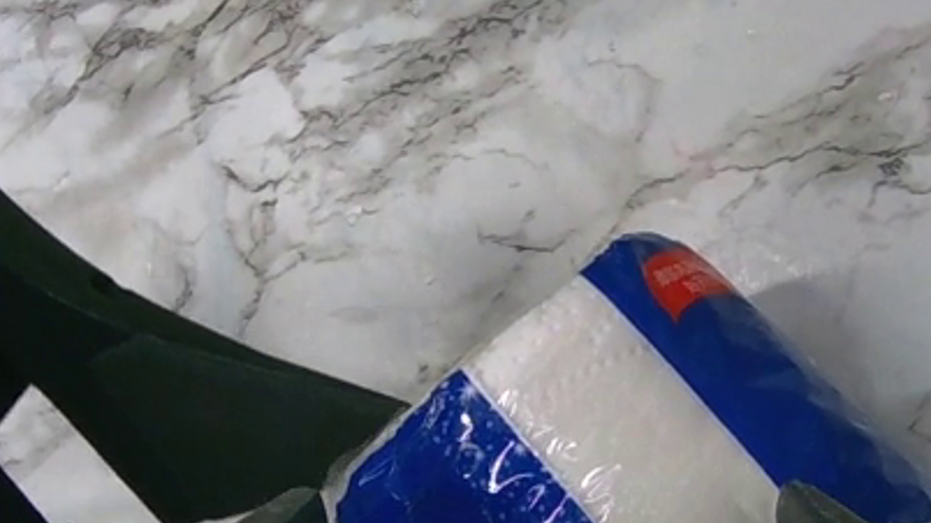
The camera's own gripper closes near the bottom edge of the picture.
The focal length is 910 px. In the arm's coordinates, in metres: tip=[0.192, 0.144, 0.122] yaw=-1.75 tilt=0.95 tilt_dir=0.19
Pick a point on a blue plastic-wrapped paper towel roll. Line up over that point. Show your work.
Blue plastic-wrapped paper towel roll: at (561, 521)
Spot straight below the gripper: (562, 502)
Error right in the picture ≈ 0.001 m
Error up in the picture ≈ -0.003 m
Picture right, in the arm's axes = (cos(yaw), sin(yaw)) = (cos(-1.75), sin(-1.75)) = (-0.178, -0.984)
Picture up, in the arm's axes = (-sin(yaw), cos(yaw)) = (0.984, -0.178)
Move = error right × picture right + error up × picture up = 0.001 × (-0.178, -0.984) + (-0.003) × (0.984, -0.178) = (-0.003, 0.000) m
New position = tip + move = (0.192, 0.144) + (-0.003, 0.000) = (0.189, 0.144) m
Distance to move = √((-0.003)² + 0.000²) = 0.003 m
Lined up to begin with (within 0.02 m)? 0.003 < 0.02, so yes
